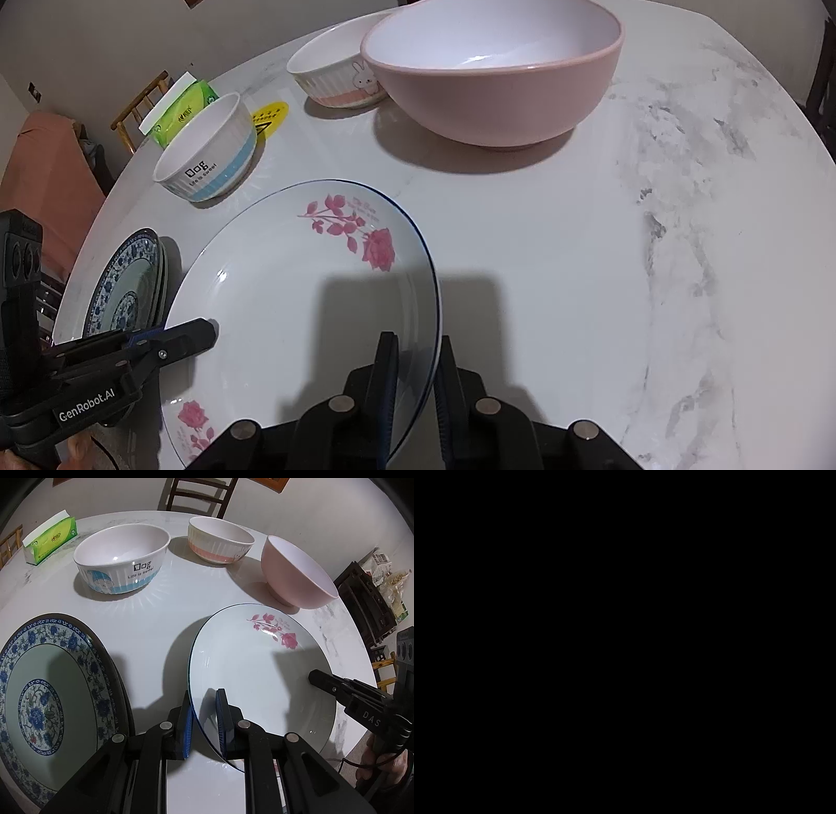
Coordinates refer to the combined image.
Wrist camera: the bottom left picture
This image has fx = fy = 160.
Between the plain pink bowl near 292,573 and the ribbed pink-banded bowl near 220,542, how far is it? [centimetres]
About 11 centimetres apart.
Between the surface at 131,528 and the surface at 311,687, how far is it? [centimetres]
About 32 centimetres apart.
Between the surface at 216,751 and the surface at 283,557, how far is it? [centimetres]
About 22 centimetres apart.
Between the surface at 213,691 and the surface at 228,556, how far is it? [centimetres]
About 20 centimetres apart.
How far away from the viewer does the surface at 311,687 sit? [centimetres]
Roughly 16 centimetres.
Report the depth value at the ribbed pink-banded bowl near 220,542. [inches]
It's about 7 inches away.
